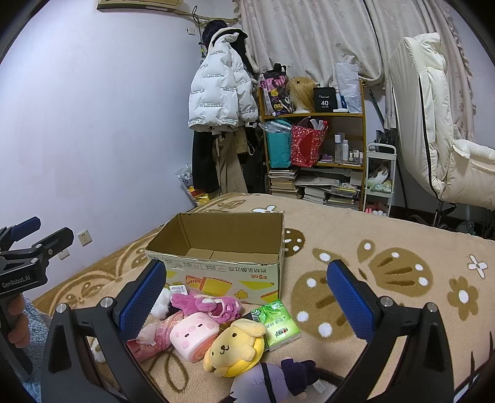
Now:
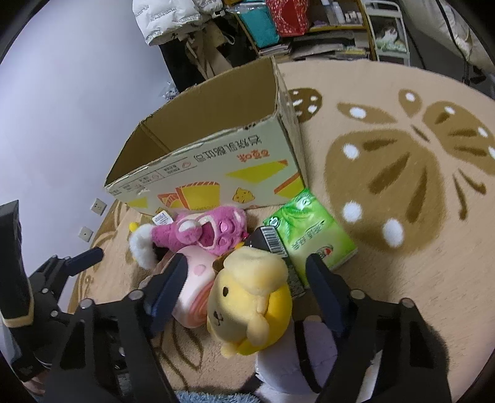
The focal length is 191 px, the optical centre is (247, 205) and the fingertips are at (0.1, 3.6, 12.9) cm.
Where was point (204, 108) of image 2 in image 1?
[227, 228]
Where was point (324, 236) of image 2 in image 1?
[284, 324]
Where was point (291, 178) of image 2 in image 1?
[272, 292]
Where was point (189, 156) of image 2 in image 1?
[226, 266]
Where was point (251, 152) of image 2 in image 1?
[259, 275]
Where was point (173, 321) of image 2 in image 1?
[169, 355]
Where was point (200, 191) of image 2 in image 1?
[218, 284]
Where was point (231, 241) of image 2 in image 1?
[230, 317]
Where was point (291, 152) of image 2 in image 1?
[278, 280]
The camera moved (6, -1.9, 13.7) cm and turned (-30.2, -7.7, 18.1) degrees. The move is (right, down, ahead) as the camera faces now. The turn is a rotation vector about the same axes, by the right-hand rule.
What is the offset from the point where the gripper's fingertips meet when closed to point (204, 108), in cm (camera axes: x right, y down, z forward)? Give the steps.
Same point in image 1: (227, 228)
Lens distortion: too large to triangulate
Depth ≈ 25.4 cm
Right of the camera ≈ -6.4 cm
Down from the camera ≈ -14.5 cm
Offset = (right, down, depth) - fingertips = (-6.4, -14.5, 25.4) - (0.1, 3.6, 12.9) = (-6.5, -18.1, 12.5) cm
Would closing now pinch that exact spot? no
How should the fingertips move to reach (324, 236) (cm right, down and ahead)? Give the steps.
Same point in image 1: (284, 324)
Lens distortion: too large to triangulate
Depth ≈ 14.2 cm
Right of the camera ≈ 6.2 cm
Down from the camera ≈ 2.4 cm
Offset = (right, down, depth) - fingertips = (6.2, 2.4, 14.2) - (0.1, 3.6, 12.9) = (6.1, -1.2, 1.3) cm
Would closing now pinch that exact spot? no
